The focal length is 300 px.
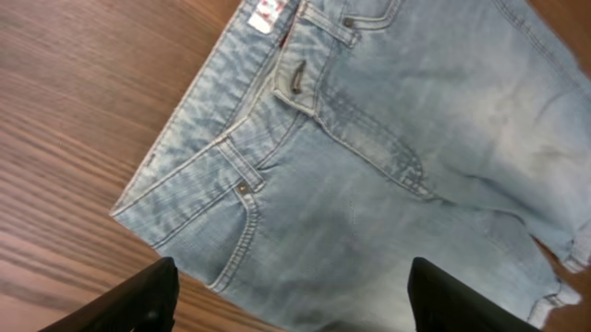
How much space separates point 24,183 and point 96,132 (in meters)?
0.058

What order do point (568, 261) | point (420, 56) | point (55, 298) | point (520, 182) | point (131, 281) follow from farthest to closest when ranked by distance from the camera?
point (568, 261) > point (520, 182) > point (420, 56) > point (55, 298) > point (131, 281)

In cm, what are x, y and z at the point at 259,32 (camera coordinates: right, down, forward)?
(-2.9, -10.8, 24.0)

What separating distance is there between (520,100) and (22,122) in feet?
1.533

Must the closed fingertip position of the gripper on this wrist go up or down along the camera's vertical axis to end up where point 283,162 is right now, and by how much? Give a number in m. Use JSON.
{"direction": "up", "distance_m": 0.037}

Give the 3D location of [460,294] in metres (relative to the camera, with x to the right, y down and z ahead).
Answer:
(0.038, 0.030, 0.069)

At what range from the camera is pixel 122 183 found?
225mm

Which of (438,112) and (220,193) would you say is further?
(438,112)

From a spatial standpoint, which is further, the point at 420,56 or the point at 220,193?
the point at 420,56

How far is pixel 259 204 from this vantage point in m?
0.261

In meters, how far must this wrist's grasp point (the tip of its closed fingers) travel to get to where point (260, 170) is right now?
0.167

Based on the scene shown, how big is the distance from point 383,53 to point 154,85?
0.657 ft

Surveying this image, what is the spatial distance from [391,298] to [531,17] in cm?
34.7

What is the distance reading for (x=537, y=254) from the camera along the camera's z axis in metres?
0.392

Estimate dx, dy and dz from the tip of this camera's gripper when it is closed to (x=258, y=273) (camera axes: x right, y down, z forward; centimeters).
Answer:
(-3.3, 6.3, 17.5)

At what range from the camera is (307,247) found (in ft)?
0.925

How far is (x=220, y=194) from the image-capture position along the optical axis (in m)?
0.249

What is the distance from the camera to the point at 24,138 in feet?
0.664

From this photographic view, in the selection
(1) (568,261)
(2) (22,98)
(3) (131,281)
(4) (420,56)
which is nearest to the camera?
(3) (131,281)

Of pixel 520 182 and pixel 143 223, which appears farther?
pixel 520 182

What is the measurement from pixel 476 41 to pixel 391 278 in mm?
265

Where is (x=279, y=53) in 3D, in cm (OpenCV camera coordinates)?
(-1.4, -9.4, 24.9)

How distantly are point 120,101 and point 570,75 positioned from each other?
488mm

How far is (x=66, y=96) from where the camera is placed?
0.676 feet

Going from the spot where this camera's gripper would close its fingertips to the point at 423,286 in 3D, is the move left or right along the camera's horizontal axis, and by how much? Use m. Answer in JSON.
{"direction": "right", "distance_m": 0.037}

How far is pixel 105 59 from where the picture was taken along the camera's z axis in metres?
0.210

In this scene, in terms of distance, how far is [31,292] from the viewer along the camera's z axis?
0.217 meters
